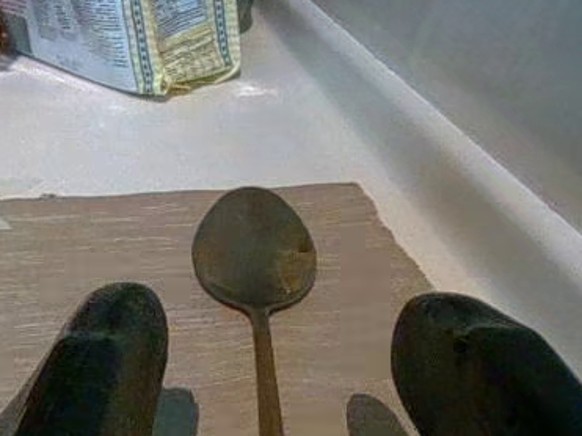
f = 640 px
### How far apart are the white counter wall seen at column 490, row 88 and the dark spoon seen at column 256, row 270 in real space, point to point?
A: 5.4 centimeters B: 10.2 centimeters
B

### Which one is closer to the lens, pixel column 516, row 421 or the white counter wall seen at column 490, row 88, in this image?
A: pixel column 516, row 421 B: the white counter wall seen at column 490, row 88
A

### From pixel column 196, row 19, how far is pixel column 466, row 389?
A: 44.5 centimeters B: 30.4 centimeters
B

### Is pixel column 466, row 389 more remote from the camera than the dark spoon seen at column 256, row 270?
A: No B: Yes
A

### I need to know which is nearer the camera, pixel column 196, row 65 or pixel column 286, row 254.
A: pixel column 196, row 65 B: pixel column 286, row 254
B

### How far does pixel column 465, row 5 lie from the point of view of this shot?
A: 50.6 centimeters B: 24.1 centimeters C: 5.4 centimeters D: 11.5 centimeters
B

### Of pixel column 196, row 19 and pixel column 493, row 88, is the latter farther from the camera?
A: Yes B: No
B

